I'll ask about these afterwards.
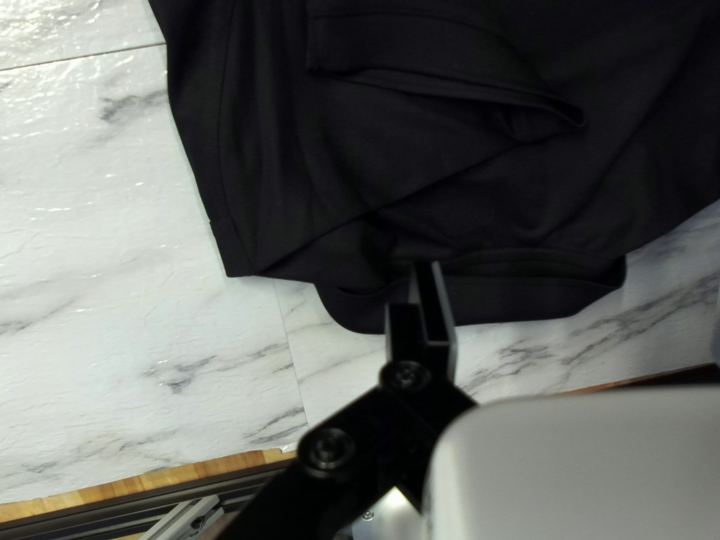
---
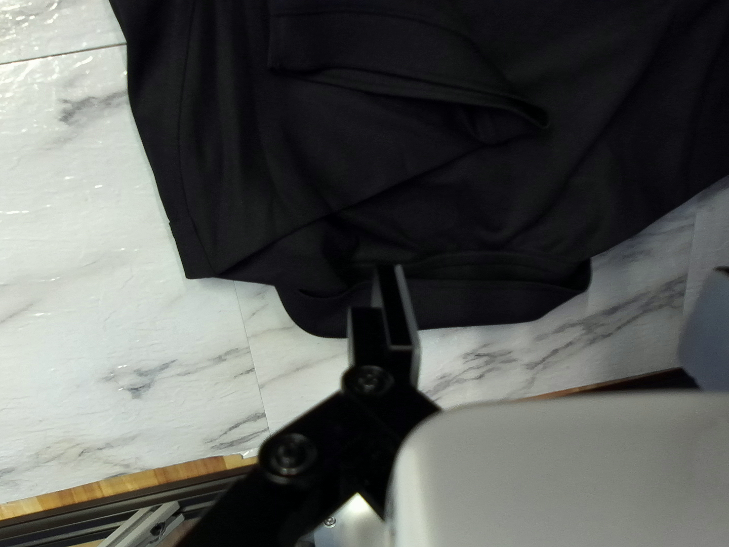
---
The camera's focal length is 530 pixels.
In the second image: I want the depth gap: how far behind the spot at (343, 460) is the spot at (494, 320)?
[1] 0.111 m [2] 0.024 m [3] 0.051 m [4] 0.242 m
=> [4] 0.242 m
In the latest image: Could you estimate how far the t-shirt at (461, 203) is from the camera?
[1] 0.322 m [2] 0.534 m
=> [1] 0.322 m
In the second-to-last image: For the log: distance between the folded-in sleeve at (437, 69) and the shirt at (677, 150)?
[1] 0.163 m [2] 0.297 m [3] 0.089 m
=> [1] 0.163 m
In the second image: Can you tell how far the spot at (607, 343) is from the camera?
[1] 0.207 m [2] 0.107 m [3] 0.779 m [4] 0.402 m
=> [4] 0.402 m
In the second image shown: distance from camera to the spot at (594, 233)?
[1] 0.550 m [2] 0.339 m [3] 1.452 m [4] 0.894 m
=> [2] 0.339 m
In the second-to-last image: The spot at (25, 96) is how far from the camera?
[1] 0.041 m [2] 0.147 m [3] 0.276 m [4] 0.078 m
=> [3] 0.276 m
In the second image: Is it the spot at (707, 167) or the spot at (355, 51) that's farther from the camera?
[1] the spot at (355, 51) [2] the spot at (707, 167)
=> [2] the spot at (707, 167)
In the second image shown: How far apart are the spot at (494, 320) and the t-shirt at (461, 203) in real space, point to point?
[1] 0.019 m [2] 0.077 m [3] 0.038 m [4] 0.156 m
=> [2] 0.077 m
